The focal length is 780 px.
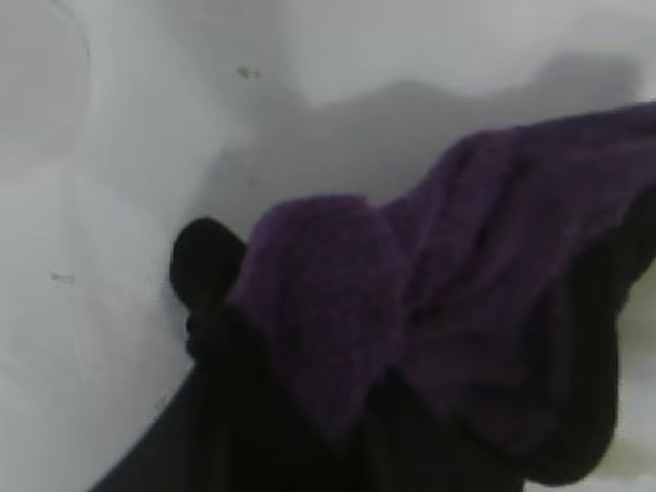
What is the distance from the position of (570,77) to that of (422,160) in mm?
38

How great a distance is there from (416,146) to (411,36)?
0.091 feet

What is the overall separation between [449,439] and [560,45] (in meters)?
0.121

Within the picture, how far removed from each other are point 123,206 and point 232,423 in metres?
0.130

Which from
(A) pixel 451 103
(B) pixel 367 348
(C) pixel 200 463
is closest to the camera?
(C) pixel 200 463

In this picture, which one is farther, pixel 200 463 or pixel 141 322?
pixel 141 322

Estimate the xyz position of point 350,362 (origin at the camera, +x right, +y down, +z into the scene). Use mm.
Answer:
(3, 15, 106)

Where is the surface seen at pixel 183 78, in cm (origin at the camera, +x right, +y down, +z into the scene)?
(-3.9, -4.5, 20.8)

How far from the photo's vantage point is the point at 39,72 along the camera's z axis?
17.1cm

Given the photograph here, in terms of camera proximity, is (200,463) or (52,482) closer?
(200,463)

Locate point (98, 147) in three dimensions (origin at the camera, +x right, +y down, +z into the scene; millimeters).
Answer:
(-64, -27, 214)

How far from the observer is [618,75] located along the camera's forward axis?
0.583 ft

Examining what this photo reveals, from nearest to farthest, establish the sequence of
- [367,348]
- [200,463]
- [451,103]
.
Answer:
[200,463] → [367,348] → [451,103]

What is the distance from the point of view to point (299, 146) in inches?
7.78

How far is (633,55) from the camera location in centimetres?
17.7

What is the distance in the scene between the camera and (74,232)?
214 millimetres

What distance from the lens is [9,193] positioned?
8.67 inches

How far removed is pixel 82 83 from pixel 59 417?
3.54 inches

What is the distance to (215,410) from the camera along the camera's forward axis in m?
0.094

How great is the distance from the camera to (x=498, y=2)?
186mm

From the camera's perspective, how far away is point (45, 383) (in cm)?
21.3
